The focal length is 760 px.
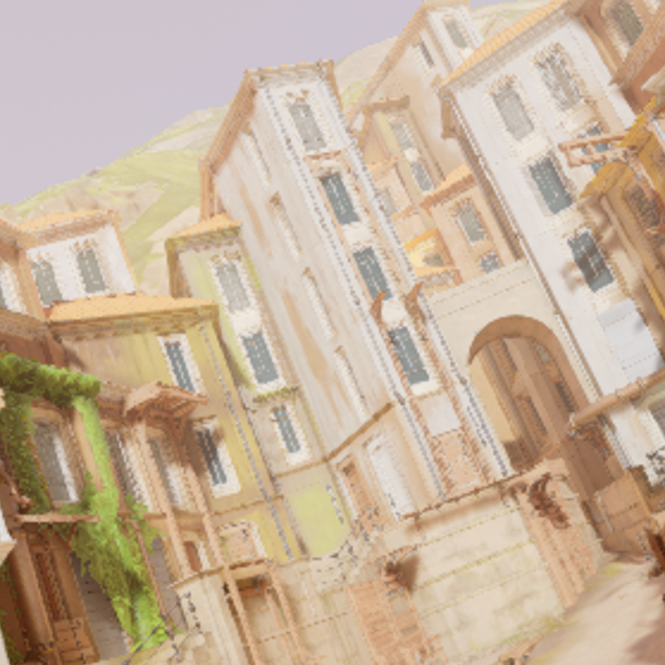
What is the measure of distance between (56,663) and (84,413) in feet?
28.1

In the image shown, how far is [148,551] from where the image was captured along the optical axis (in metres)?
23.7

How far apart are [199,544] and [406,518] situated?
24.6 feet

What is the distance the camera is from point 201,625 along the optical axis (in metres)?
16.0

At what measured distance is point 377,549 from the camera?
81.2ft

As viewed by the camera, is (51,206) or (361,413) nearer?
(361,413)

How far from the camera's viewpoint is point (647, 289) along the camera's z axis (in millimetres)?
29851

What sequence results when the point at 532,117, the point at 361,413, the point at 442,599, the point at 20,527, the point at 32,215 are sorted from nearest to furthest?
the point at 20,527, the point at 442,599, the point at 361,413, the point at 532,117, the point at 32,215

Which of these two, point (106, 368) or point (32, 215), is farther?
point (32, 215)

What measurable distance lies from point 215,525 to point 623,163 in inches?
793

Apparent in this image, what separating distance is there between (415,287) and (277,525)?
10.7 meters

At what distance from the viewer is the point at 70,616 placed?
64.5 feet

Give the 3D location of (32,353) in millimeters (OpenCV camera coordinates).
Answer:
(-10448, 949, 28093)

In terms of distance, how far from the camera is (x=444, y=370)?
30.5 meters

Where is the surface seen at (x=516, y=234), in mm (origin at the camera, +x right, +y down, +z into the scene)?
(7985, -4035, 32872)

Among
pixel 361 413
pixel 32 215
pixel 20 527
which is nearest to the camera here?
pixel 20 527

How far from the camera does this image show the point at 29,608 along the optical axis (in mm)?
17628

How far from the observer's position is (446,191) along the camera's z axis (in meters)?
50.4

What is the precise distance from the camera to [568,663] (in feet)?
61.9

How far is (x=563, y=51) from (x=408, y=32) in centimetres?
3008

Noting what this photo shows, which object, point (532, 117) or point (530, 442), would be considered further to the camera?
point (530, 442)

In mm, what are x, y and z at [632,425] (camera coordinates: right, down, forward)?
(11871, 3713, 28825)

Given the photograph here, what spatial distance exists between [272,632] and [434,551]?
881cm
